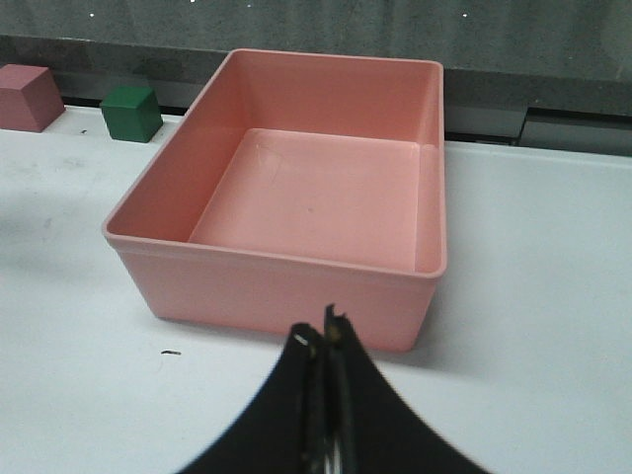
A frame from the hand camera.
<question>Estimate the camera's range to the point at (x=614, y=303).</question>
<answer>16.5 inches</answer>
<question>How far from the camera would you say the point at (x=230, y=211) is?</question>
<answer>19.9 inches</answer>
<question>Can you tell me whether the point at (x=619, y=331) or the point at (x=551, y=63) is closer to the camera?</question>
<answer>the point at (x=619, y=331)</answer>
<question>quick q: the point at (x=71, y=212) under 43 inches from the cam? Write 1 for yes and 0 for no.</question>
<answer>1</answer>
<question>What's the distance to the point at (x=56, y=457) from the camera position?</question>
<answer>13.1 inches</answer>
